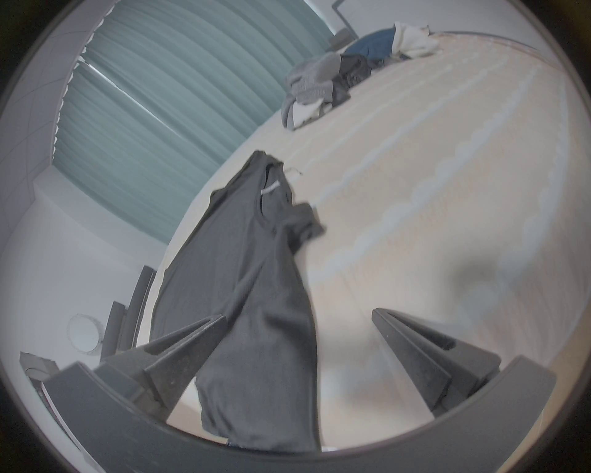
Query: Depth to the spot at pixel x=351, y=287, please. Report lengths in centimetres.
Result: About 10.0 cm.
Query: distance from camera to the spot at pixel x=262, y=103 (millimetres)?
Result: About 1152 mm.
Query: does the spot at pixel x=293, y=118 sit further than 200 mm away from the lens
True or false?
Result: True.
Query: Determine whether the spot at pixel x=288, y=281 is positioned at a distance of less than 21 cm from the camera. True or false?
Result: True.
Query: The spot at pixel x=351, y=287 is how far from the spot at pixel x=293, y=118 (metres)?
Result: About 0.400 m.
